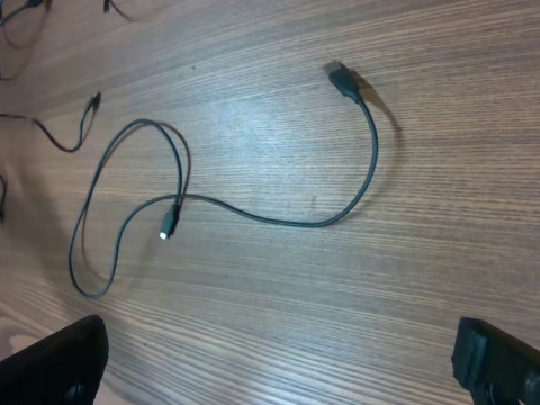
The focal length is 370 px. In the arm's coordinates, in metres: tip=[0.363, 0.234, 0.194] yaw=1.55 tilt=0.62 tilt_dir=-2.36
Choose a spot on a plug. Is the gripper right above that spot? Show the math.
Plug: at (340, 73)
Going straight down, the gripper lands at: (411, 245)
Gap right in the image ~ -0.056 m
Gap up in the image ~ 0.136 m
Image right, in the arm's axes = (cos(yaw), sin(yaw)) = (cos(1.55), sin(1.55)) = (0.021, 1.000)
Image up, in the arm's axes = (-sin(yaw), cos(yaw)) = (-1.000, 0.021)
Move = gap right * image right + gap up * image up = -0.056 * (0.021, 1.000) + 0.136 * (-1.000, 0.021) = (-0.137, -0.053) m
New position = tip + move = (0.363, 0.234) + (-0.137, -0.053) = (0.226, 0.181) m
Distance to move = sqrt((-0.137)**2 + (-0.053)**2) = 0.147 m
Lined up (within 0.02 m)? 0.147 >= 0.02, so no
